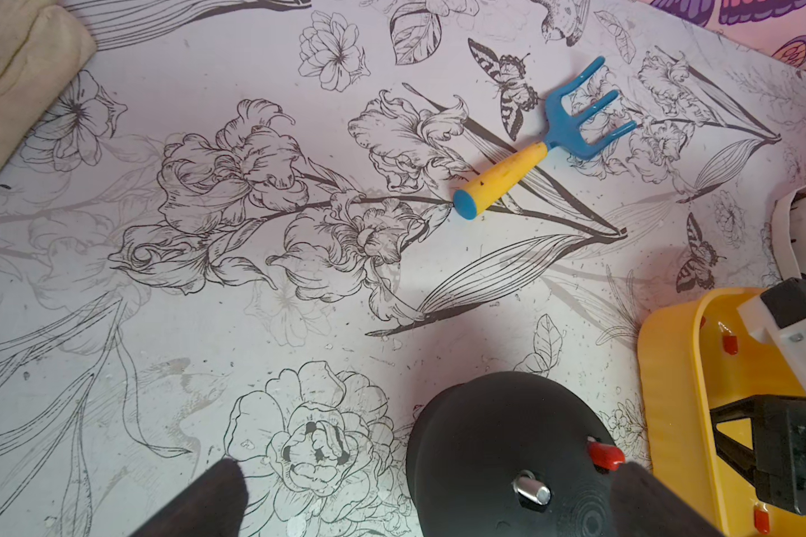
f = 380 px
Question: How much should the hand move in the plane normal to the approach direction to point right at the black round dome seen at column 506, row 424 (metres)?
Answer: 0.038 m right, 0.060 m down

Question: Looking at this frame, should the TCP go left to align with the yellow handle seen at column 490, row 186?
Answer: No

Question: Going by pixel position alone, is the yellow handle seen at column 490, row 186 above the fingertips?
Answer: Yes

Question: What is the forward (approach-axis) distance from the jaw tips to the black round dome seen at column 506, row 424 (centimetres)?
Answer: 7.2 cm

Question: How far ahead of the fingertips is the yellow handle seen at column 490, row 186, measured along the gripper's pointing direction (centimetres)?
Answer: 23.4 cm

